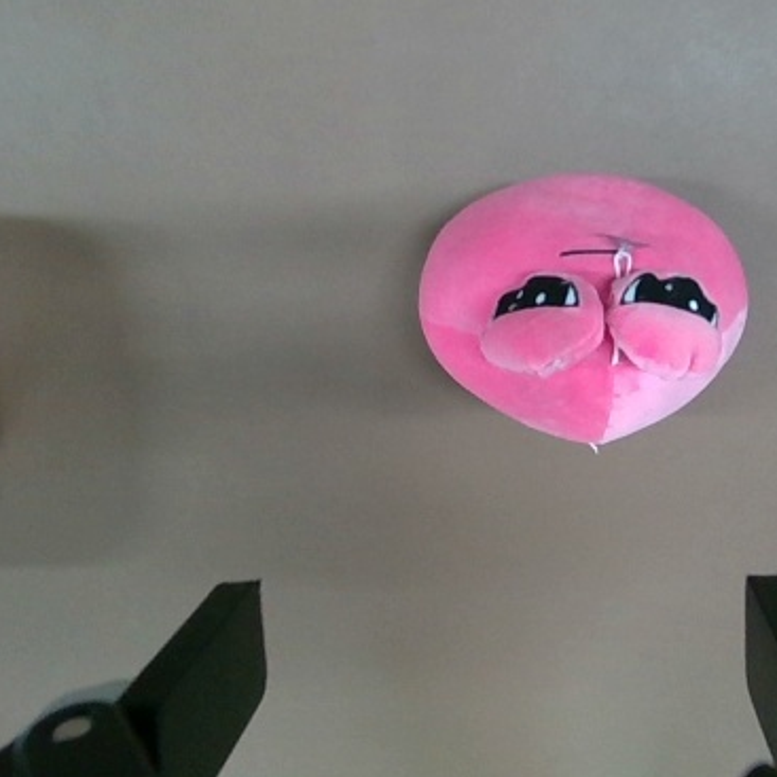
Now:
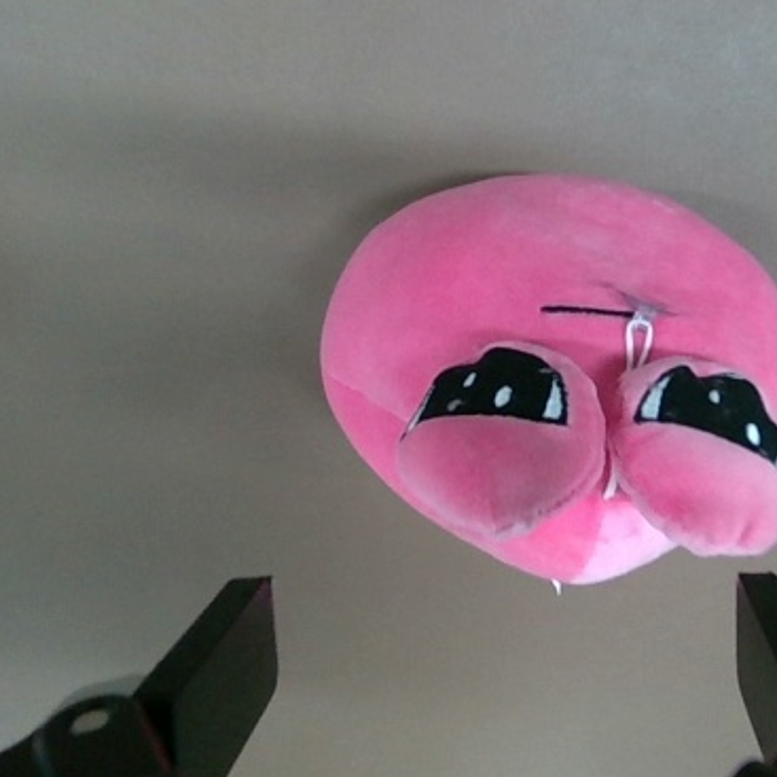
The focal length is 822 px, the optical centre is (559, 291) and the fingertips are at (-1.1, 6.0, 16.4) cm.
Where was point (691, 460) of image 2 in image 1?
[655, 320]
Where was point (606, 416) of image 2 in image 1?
[603, 304]
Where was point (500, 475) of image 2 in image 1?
[542, 336]
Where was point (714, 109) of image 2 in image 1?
[669, 117]
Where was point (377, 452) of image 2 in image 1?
[466, 363]
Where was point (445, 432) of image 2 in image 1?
[508, 321]
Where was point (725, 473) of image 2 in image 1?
[676, 326]
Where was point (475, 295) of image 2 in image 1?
[517, 250]
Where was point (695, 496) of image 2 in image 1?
[659, 340]
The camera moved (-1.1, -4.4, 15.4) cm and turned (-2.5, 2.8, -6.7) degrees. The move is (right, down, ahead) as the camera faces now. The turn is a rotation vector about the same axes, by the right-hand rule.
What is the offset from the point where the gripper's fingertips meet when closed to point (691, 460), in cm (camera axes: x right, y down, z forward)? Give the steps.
Same point in image 1: (655, 320)
Lens distortion: small
Corrected for the turn = (655, 320) rotated by (2.5, -2.8, 6.7) degrees = (613, 293)
Shift in y = 293 − 460 = -167 px
Pixels from centre = 293 − 291 = 2 px
Depth = (focal length × move down − pixels from centre × move ahead) / shift = (822 × (-4.4) − 2 × 15.4) / (-167) = (-3616.8 − 30.8) / (-167) = -3647.6 / (-167) = 21.8 cm
Right of the camera = (x − centre x) × depth / focal length = (691 − 559) × 21.8 / 822 = 3.5 cm
Down from the camera = (y − centre y) × depth / focal length = (460 − 291) × 21.8 / 822 = 4.5 cm
Offset = (right, down, depth) − fingertips = (3.5, 4.5, 21.8) − (-1.1, 6.0, 16.4) = (4.6, -1.5, 5.4) cm
Is that point where the fingertips would close? no
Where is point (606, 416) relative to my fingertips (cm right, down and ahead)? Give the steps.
Same point in image 1: (603, 304)
Lens distortion: small
Corrected for the turn = (603, 304) rotated by (2.5, -2.8, 6.7) degrees = (563, 271)
Shift in y = 271 − 416 = -145 px
Pixels from centre = 271 − 291 = -20 px
Depth = (focal length × move down − pixels from centre × move ahead) / shift = (822 × (-4.4) − (-20) × 15.4) / (-145) = (-3616.8 − (-308)) / (-145) = -3308.8 / (-145) = 22.8 cm
Right of the camera = (x − centre x) × depth / focal length = (606 − 559) × 22.8 / 822 = 1.3 cm
Down from the camera = (y − centre y) × depth / focal length = (416 − 291) × 22.8 / 822 = 3.5 cm
Offset = (right, down, depth) − fingertips = (1.3, 3.5, 22.8) − (-1.1, 6.0, 16.4) = (2.4, -2.5, 6.4) cm
Is that point where the fingertips would close? no
